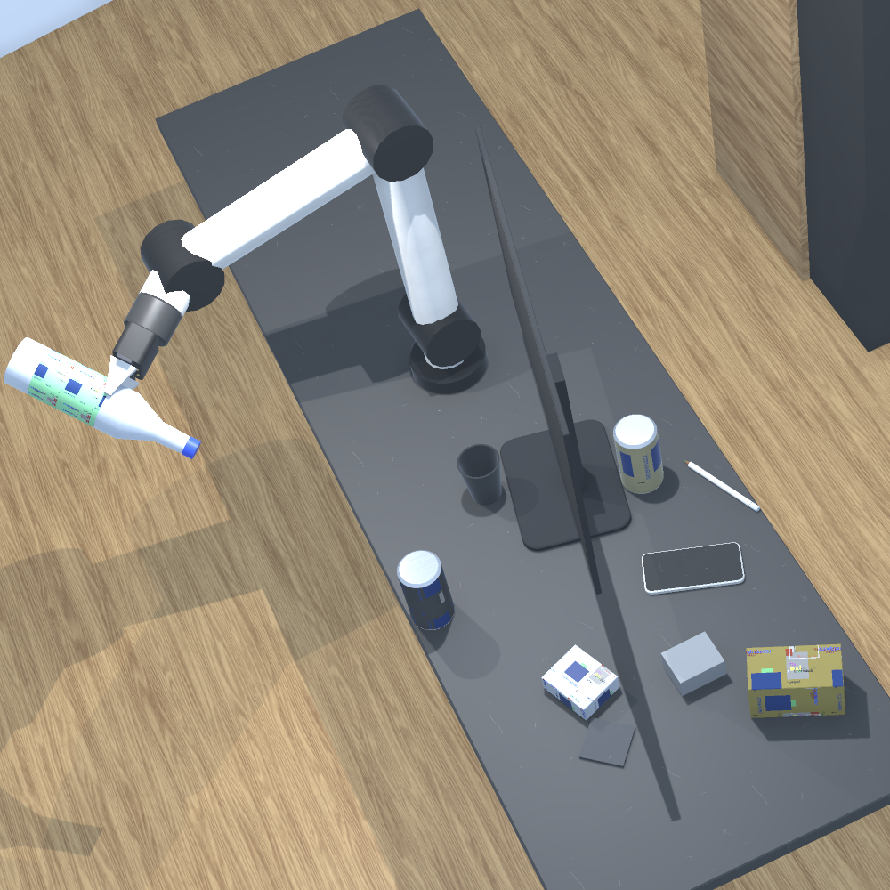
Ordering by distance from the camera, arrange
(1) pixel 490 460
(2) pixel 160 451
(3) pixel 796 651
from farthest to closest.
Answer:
(2) pixel 160 451 → (1) pixel 490 460 → (3) pixel 796 651

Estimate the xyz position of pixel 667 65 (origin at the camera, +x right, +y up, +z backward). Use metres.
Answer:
(0.517, 0.880, -4.712)

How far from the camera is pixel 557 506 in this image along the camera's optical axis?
10.236 ft

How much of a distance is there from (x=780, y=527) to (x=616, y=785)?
1.17 m

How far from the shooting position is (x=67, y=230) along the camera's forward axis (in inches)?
185.95

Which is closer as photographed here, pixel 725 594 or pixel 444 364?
pixel 725 594

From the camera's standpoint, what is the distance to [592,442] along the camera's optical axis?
3.18m

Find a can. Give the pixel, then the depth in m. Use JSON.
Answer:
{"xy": [425, 589], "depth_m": 2.946}

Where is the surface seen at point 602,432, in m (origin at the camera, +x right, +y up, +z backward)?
(0.248, 0.019, -3.192)

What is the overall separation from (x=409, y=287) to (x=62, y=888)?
1326 millimetres

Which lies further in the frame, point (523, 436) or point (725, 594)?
point (523, 436)

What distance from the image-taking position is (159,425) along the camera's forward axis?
302.5 cm

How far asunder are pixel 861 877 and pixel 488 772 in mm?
881

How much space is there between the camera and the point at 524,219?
3519 mm

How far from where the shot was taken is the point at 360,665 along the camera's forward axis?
385.0 centimetres

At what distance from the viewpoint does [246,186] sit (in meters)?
3.69

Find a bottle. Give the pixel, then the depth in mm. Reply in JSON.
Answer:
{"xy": [90, 397], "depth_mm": 2999}

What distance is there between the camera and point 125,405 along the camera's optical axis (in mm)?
3003

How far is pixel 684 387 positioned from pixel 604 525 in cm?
109.5
